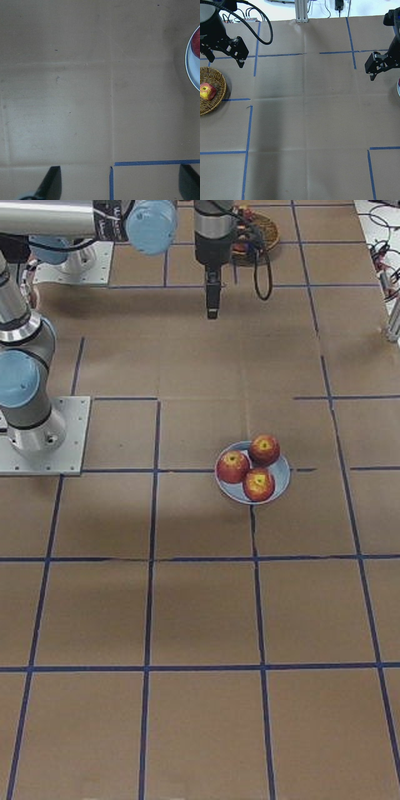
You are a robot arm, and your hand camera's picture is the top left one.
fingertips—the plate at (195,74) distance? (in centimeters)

34.0cm

